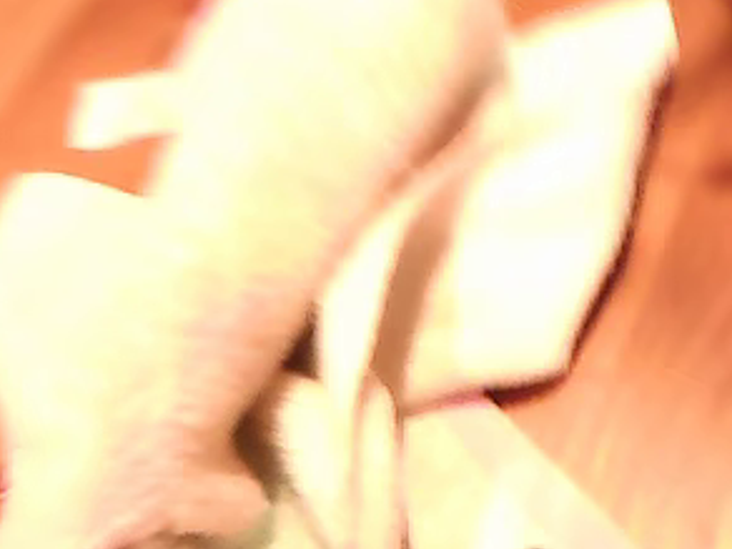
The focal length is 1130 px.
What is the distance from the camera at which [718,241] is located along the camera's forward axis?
0.295 meters

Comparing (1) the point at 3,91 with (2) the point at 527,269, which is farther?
(1) the point at 3,91

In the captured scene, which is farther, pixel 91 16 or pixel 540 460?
pixel 91 16

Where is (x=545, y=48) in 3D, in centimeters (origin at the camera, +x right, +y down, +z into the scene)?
(5.1, -6.4, 33.0)

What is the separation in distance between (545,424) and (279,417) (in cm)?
6.6

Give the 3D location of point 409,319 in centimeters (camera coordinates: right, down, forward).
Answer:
(1.1, 1.1, 28.6)

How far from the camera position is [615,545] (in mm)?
253

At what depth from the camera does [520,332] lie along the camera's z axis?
0.917 feet

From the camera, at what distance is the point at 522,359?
276mm

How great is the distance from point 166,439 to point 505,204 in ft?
0.369

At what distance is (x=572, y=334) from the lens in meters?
0.283

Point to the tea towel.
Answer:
[297,226]

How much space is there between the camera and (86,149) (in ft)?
1.243

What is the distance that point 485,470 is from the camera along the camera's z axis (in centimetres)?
27.2

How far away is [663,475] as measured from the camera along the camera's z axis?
26.1 cm

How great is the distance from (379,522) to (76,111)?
0.684 feet

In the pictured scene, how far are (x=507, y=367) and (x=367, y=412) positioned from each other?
0.039 metres
